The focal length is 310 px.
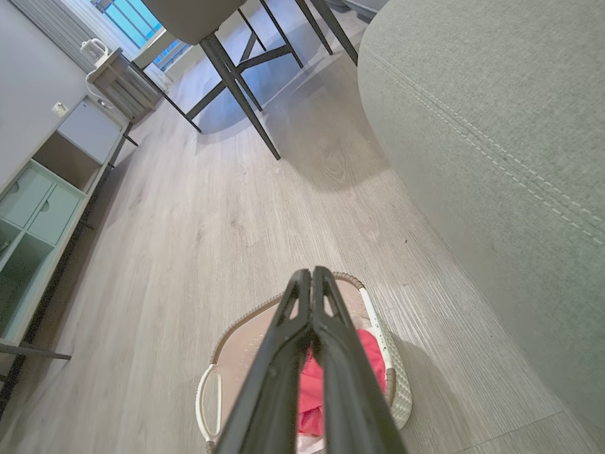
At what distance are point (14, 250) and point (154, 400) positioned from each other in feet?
4.086

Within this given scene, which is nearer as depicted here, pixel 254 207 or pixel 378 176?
pixel 378 176

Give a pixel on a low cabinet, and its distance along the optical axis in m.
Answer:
(13, 227), 1.440 m

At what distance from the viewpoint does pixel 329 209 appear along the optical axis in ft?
2.596

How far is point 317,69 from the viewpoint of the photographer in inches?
52.95

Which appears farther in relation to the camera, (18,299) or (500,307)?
(18,299)

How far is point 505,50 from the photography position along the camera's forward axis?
238 mm

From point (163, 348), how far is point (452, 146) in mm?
896

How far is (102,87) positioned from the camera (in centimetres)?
266.5

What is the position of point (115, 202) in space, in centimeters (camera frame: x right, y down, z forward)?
(-122.1, -16.0, 204.3)

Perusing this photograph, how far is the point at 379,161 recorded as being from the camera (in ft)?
2.561

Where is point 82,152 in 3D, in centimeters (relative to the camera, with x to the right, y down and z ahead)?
(-143.4, -48.4, 202.3)

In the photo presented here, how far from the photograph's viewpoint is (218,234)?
1.045 m

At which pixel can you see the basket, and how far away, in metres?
[234,343], 0.535 metres

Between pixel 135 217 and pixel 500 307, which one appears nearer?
pixel 500 307

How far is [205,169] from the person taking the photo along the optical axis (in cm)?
144.8

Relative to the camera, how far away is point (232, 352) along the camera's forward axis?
533 millimetres

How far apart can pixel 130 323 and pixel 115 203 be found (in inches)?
49.43

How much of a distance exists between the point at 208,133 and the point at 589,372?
180.4 cm
